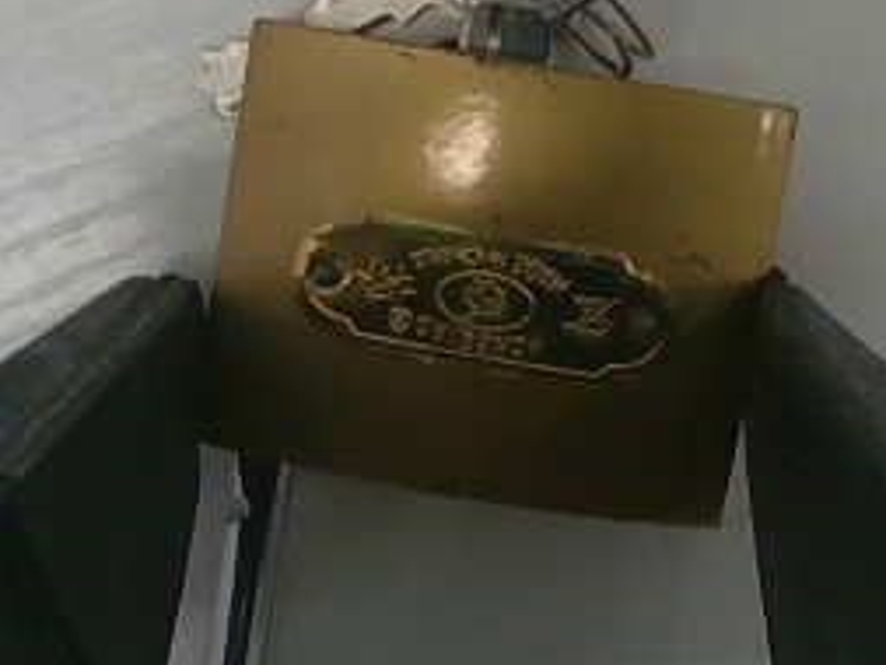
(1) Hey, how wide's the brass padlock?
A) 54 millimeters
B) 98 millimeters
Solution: A
